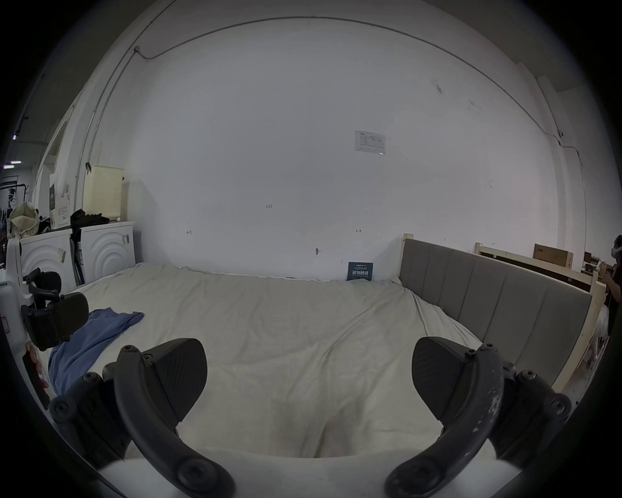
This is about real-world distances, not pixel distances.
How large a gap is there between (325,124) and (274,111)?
1.274 feet

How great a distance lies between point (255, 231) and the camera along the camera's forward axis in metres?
1.21

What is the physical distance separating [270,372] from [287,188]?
3.462ft

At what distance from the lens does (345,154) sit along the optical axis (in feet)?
3.71

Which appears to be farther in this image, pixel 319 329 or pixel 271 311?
pixel 271 311

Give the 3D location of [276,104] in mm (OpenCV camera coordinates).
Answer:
(-255, -1066, 1062)

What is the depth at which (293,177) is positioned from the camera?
1157 mm

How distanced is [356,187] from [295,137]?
545 mm

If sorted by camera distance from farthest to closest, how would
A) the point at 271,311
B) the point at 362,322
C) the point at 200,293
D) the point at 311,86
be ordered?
1. the point at 311,86
2. the point at 200,293
3. the point at 271,311
4. the point at 362,322

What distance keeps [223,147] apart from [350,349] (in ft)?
4.72

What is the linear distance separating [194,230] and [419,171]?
174.4 centimetres

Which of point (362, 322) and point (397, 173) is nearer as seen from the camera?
point (362, 322)

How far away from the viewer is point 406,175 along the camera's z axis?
3.765 ft

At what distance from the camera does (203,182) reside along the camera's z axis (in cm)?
115.4

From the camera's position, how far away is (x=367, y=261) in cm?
124.2

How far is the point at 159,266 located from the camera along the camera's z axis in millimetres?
1068

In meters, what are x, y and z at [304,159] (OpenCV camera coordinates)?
(-0.046, -0.606, 1.137)

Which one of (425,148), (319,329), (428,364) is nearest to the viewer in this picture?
(428,364)

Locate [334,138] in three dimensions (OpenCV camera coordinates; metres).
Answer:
(0.162, -0.762, 1.112)

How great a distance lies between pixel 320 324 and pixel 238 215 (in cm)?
92.2

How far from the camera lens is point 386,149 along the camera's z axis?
1120 millimetres

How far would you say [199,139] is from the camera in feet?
3.59

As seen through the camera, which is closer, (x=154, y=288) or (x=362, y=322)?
(x=362, y=322)
